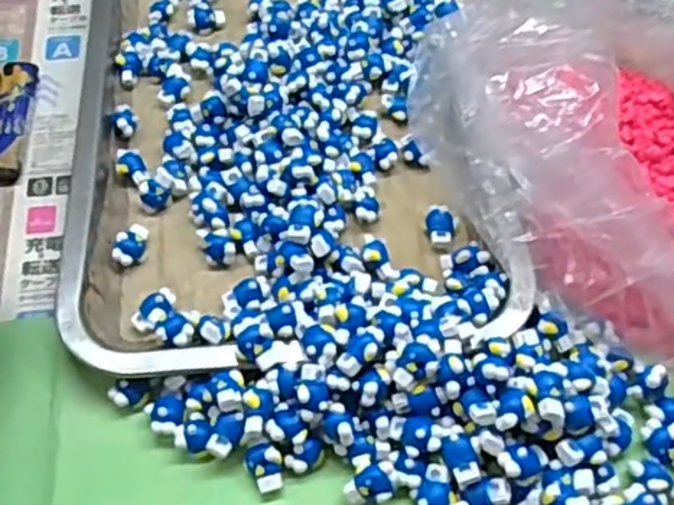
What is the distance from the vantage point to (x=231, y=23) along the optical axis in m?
0.47

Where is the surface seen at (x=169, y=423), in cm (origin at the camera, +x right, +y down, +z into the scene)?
(-6.9, 7.0, 33.0)

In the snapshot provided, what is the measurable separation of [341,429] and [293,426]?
19 mm

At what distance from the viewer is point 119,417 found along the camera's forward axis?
339mm

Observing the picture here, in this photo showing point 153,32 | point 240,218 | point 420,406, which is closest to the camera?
point 420,406

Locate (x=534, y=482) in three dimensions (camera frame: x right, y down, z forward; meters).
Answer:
(0.076, 0.088, 0.319)

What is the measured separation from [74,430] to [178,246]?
0.326 ft

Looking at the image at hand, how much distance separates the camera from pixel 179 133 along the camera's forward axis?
0.41 meters

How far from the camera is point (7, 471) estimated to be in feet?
1.06

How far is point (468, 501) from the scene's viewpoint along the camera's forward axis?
0.32 m

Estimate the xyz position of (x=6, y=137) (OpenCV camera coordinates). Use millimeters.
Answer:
(-173, -60, 411)

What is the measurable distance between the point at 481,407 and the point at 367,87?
201 millimetres

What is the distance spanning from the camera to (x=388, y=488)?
318 mm

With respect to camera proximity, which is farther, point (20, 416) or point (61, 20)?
point (61, 20)

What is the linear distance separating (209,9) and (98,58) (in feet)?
0.25

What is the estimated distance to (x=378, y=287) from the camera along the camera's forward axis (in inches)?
14.01

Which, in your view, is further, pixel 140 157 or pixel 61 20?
pixel 61 20

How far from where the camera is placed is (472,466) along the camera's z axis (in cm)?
31.6

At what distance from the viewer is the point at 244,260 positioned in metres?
0.38

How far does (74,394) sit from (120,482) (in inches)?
1.74

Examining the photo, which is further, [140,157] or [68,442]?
[140,157]

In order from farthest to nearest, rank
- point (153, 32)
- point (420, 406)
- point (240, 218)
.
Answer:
point (153, 32) > point (240, 218) > point (420, 406)

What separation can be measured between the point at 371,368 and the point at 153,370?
0.299 feet
